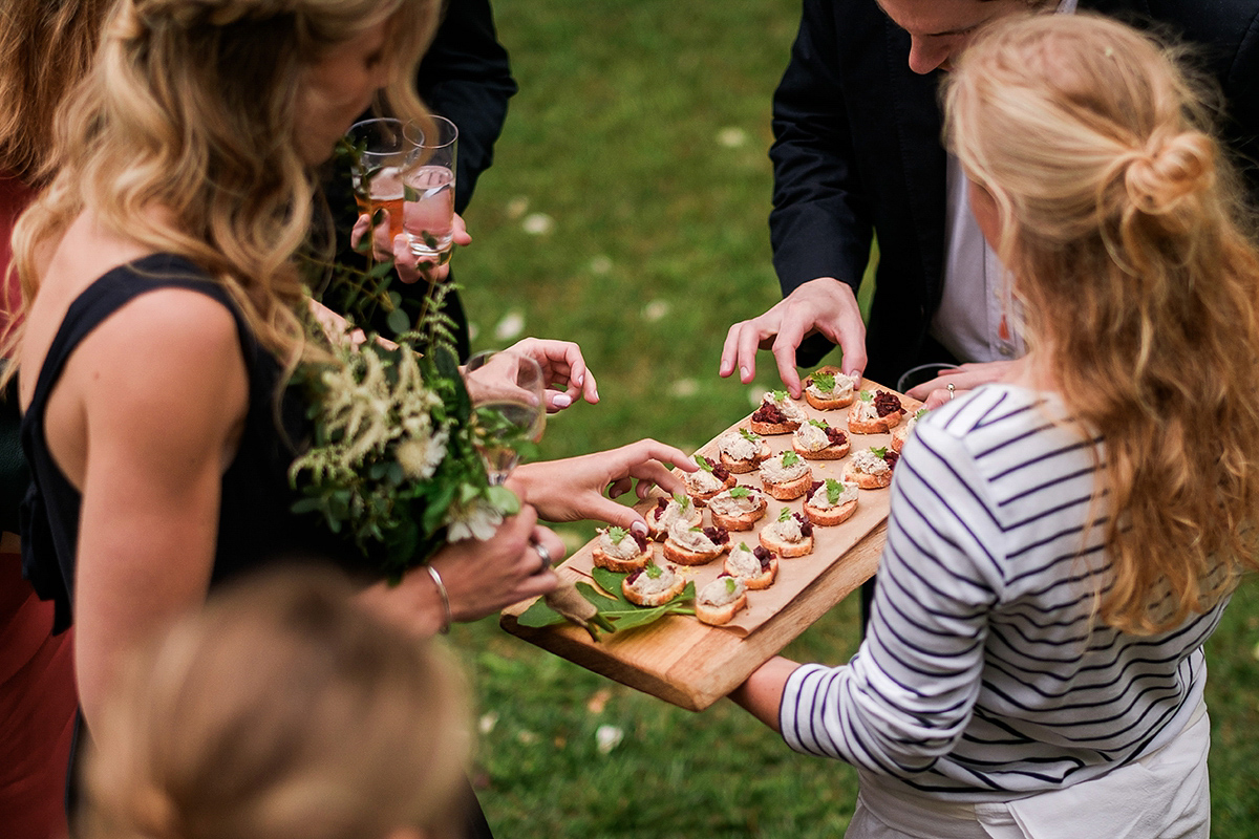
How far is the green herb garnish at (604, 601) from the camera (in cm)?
244.5
